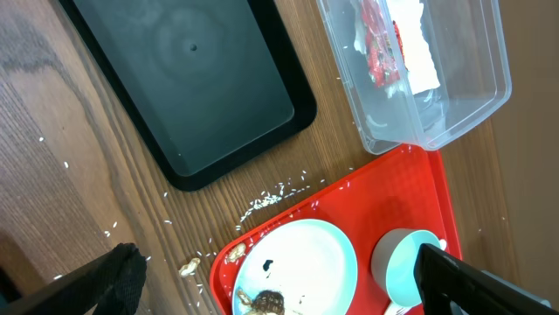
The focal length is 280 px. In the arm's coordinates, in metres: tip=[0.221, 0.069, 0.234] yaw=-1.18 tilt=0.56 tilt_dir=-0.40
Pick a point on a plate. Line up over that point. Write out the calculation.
Plate: pixel (300, 265)
Where the gripper would land: (188, 171)
Offset right in the image ≈ 0.143 m
Offset up in the image ≈ -0.134 m
Image right, in the arm's axes = (cos(yaw), sin(yaw)) = (cos(-1.18), sin(-1.18)) = (0.381, -0.925)
Image up, in the arm's axes = (-sin(yaw), cos(yaw)) = (0.925, 0.381)
Move = offset right × image right + offset up × image up = 0.143 × (0.381, -0.925) + (-0.134) × (0.925, 0.381) = (-0.069, -0.183) m
Goal = tip + move = (0.221, 0.069) + (-0.069, -0.183) = (0.152, -0.114) m
Length of the move = √((-0.069)² + (-0.183)²) = 0.196 m
Already lined up (within 0.02 m)? 0.196 ≥ 0.02, so no
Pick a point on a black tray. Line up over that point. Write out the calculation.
Black tray: pixel (224, 131)
Where the gripper would land: (188, 171)
Offset right in the image ≈ 0.042 m
Offset up in the image ≈ 0.046 m
Image right, in the arm's axes = (cos(yaw), sin(yaw)) = (cos(-1.18), sin(-1.18)) = (0.381, -0.925)
Image up, in the arm's axes = (-sin(yaw), cos(yaw)) = (0.925, 0.381)
Move = offset right × image right + offset up × image up = 0.042 × (0.381, -0.925) + 0.046 × (0.925, 0.381) = (0.059, -0.021) m
Goal = tip + move = (0.221, 0.069) + (0.059, -0.021) = (0.280, 0.048) m
Length of the move = √(0.059² + (-0.021)²) = 0.063 m
Already lined up (within 0.02 m)? 0.063 ≥ 0.02, so no
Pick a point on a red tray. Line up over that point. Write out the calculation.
Red tray: pixel (389, 197)
Where the gripper would land: (188, 171)
Offset right in the image ≈ 0.304 m
Offset up in the image ≈ -0.053 m
Image right, in the arm's axes = (cos(yaw), sin(yaw)) = (cos(-1.18), sin(-1.18)) = (0.381, -0.925)
Image up, in the arm's axes = (-sin(yaw), cos(yaw)) = (0.925, 0.381)
Move = offset right × image right + offset up × image up = 0.304 × (0.381, -0.925) + (-0.053) × (0.925, 0.381) = (0.067, -0.301) m
Goal = tip + move = (0.221, 0.069) + (0.067, -0.301) = (0.288, -0.232) m
Length of the move = √(0.067² + (-0.301)²) = 0.308 m
Already lined up (within 0.02 m)? 0.308 ≥ 0.02, so no
